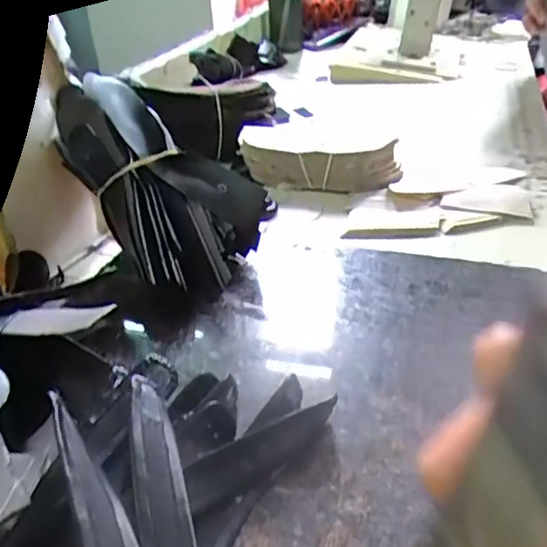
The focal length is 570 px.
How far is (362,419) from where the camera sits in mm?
307

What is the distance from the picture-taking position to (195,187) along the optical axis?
429mm

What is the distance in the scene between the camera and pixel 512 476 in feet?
0.372

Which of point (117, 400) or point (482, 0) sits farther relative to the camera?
point (482, 0)

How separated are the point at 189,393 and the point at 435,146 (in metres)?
0.830

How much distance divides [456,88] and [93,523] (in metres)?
0.898

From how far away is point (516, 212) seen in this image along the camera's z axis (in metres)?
0.518

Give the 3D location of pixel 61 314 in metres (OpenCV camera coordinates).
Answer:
(-0.120, 0.023, 0.323)

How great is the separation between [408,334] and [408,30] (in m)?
0.868

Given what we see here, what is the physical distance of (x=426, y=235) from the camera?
0.504 m

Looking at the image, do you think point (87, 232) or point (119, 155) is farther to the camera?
point (87, 232)

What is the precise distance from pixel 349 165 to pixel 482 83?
50.7cm

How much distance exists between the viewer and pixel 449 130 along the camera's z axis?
977 millimetres

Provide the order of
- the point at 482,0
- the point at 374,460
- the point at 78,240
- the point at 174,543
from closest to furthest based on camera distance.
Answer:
the point at 174,543 < the point at 374,460 < the point at 78,240 < the point at 482,0

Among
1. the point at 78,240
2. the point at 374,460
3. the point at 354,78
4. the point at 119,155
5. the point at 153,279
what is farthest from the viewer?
the point at 354,78

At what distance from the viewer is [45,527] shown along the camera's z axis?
0.252 meters

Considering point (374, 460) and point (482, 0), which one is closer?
point (374, 460)

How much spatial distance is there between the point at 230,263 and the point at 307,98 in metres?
0.664

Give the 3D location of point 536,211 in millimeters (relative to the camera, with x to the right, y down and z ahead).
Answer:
(243, -57, 527)

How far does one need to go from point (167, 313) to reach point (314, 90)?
74.0 centimetres

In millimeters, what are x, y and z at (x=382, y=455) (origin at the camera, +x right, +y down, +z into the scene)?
(55, 91, 287)

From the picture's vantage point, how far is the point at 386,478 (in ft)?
0.906

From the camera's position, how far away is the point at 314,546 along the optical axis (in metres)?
0.249
